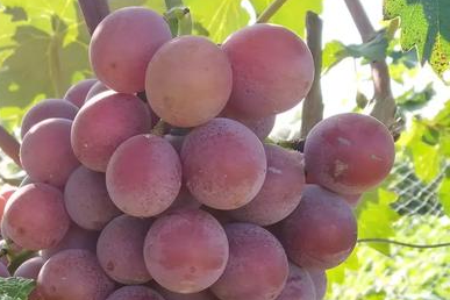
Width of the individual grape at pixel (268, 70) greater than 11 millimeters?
Yes

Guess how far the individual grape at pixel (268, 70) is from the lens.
About 30.7 centimeters

